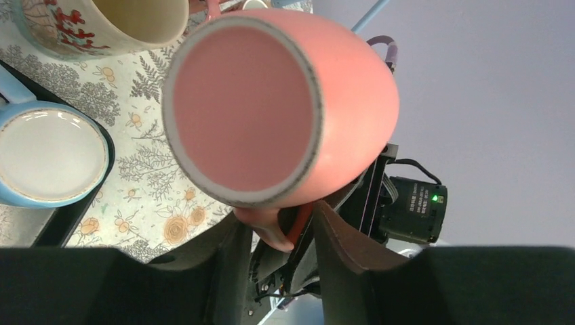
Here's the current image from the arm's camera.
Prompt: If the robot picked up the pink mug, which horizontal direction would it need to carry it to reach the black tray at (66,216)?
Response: left

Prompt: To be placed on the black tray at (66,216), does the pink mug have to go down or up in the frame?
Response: down

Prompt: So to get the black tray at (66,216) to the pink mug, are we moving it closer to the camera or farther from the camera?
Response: closer

